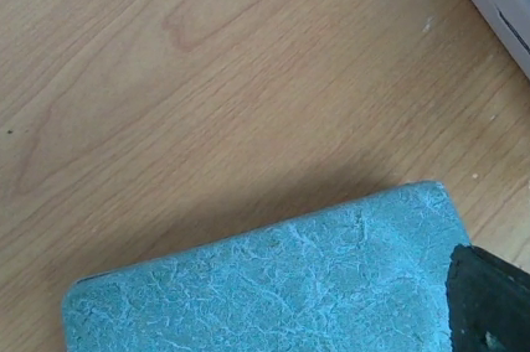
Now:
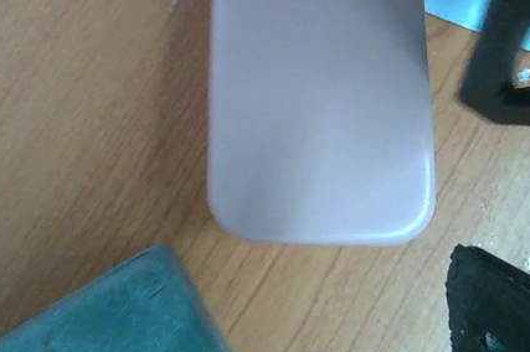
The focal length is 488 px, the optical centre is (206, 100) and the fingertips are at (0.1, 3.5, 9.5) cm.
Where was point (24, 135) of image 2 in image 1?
[308, 90]
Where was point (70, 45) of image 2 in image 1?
[349, 36]
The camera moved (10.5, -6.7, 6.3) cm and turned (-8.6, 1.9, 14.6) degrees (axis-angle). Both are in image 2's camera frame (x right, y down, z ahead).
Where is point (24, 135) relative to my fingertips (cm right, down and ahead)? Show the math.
In image 1: (308, 90)
Lens distortion: small
With the camera's turn undone = (308, 90) rotated by (8.6, -1.9, -14.6) degrees = (278, -7)
Parallax in x = 278 − 24 = 254 px
Pixels from centre = 278 − 206 = 72 px
Depth = (focal length × move right − pixels from centre × move ahead) / parallax = (488 × 10.5 − 72 × 6.3) / 254 = (5124 − 453.6) / 254 = 4670.4 / 254 = 18.4 cm
Right of the camera = (x − centre x) × depth / focal length = (24 − 206) × 18.4 / 488 = -6.9 cm
Down from the camera = (y − centre y) × depth / focal length = (135 − 100) × 18.4 / 488 = 1.3 cm
From the fingertips = (right, down, depth) − fingertips = (-6.9, 1.3, 18.4) − (0.1, 3.5, 9.5) = (-7.0, -2.2, 8.9) cm
Between the fingers? no
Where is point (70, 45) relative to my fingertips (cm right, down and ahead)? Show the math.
In image 1: (349, 36)
Lens distortion: small
With the camera's turn undone = (349, 36) rotated by (8.6, -1.9, -14.6) degrees = (306, -72)
Parallax in x = 306 − 70 = 236 px
Pixels from centre = 306 − 206 = 100 px
Depth = (focal length × move right − pixels from centre × move ahead) / parallax = (488 × 10.5 − 100 × 6.3) / 236 = (5124 − 630) / 236 = 4494 / 236 = 19.0 cm
Right of the camera = (x − centre x) × depth / focal length = (70 − 206) × 19.0 / 488 = -5.3 cm
Down from the camera = (y − centre y) × depth / focal length = (45 − 100) × 19.0 / 488 = -2.1 cm
From the fingertips = (right, down, depth) − fingertips = (-5.3, -2.1, 19.0) − (0.1, 3.5, 9.5) = (-5.4, -5.6, 9.5) cm
Between the fingers? no
